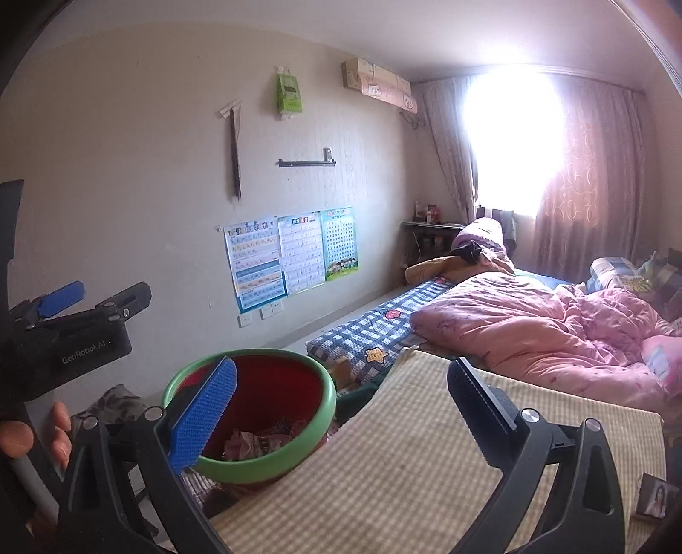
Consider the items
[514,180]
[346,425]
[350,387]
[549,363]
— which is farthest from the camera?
[514,180]

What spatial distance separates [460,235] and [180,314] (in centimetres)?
222.0

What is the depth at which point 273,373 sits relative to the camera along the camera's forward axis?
1.317ft

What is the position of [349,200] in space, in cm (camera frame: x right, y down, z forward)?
(7.9, -72.9, 211.6)

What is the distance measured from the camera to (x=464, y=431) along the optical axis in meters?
0.262

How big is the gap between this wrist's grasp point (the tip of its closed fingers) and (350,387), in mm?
878

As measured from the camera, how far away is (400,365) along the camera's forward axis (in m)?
0.408

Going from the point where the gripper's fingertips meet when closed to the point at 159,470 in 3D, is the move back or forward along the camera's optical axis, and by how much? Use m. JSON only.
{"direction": "back", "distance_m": 0.088}

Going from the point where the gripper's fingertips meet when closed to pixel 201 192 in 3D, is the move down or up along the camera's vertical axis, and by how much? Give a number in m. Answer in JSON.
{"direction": "up", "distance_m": 0.584}

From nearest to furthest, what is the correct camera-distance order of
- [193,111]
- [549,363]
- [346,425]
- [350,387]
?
[346,425], [549,363], [350,387], [193,111]

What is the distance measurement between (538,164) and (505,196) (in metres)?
0.511

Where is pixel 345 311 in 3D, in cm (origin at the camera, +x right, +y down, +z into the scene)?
(4.9, 20.9, 232.0)

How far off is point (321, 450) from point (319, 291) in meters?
1.825

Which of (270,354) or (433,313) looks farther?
(433,313)

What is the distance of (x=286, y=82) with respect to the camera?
139.3 centimetres

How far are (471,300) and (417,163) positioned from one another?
228.9 centimetres

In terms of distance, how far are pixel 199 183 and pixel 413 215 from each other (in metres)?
2.290

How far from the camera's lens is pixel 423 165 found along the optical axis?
8.788 ft

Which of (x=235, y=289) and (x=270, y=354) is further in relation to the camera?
(x=235, y=289)

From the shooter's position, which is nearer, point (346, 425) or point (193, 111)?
point (346, 425)

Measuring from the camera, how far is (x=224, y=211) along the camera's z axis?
4.655 feet

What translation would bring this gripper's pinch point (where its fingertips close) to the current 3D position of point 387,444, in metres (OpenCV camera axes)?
(0.054, 0.145, 0.134)

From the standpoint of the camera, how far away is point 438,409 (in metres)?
0.304

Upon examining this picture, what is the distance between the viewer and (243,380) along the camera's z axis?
0.413 metres

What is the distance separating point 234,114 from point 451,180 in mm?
2198

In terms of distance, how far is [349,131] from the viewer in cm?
195.4

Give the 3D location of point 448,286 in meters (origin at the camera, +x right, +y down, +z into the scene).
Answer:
(0.677, -0.011, 1.546)
